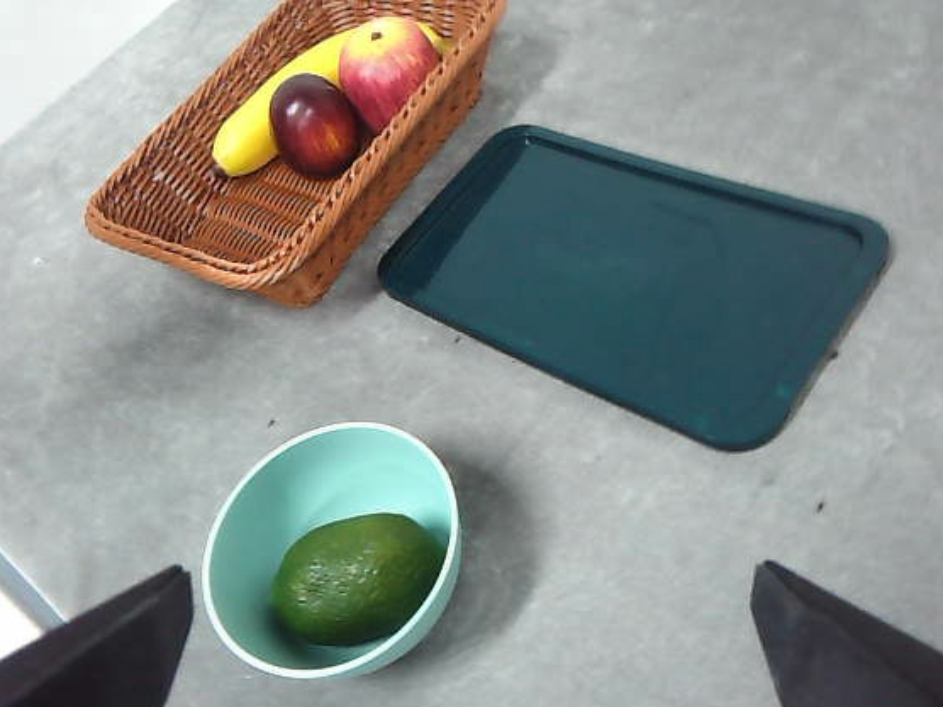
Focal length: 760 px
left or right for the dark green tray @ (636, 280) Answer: Looks like right.
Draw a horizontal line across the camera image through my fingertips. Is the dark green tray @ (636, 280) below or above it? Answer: In the camera image, the dark green tray @ (636, 280) is above the fingertips.
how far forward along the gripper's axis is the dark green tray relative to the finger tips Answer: 33 cm from the fingertips.
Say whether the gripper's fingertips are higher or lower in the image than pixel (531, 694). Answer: In the image, the gripper's fingertips appear higher than pixel (531, 694).
